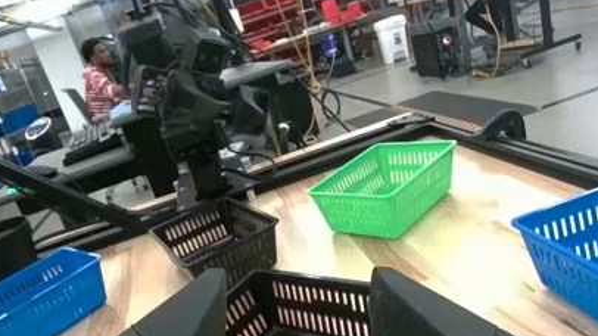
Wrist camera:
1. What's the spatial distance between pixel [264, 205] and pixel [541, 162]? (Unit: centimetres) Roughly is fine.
roughly 36 cm
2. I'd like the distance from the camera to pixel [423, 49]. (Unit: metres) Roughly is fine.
Looks like 4.46 m.
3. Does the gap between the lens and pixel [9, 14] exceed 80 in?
Yes
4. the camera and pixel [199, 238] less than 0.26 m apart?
No
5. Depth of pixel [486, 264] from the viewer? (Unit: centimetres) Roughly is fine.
That's 42 cm.
